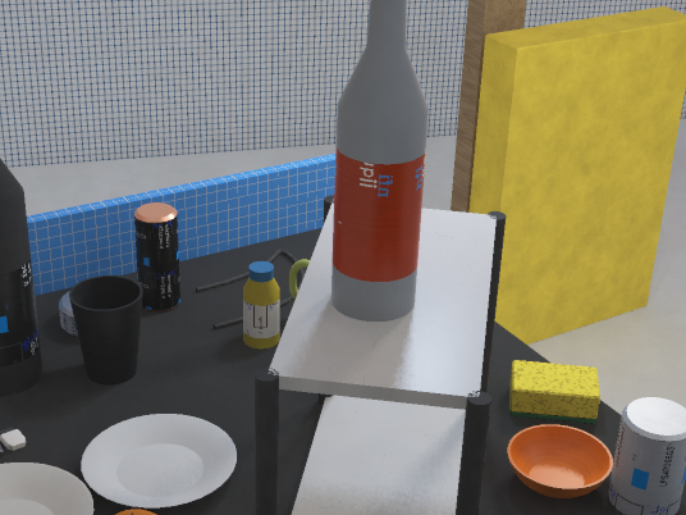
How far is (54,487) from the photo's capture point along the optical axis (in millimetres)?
1232

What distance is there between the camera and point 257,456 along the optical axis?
1.01 m

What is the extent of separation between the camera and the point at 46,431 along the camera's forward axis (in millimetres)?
1337

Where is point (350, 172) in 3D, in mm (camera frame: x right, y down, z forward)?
(6, -70, 1007)

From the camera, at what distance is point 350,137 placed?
0.99m

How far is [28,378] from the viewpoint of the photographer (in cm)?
140.3

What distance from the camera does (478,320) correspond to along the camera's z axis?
3.512 ft

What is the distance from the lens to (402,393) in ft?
3.19

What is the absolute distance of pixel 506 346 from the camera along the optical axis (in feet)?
4.99

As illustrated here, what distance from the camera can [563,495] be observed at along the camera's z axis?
4.034 feet

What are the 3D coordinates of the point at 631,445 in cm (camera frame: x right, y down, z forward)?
(28.8, 18.7, 119.7)

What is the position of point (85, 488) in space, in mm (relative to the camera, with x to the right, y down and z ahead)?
(-257, 231, 1218)
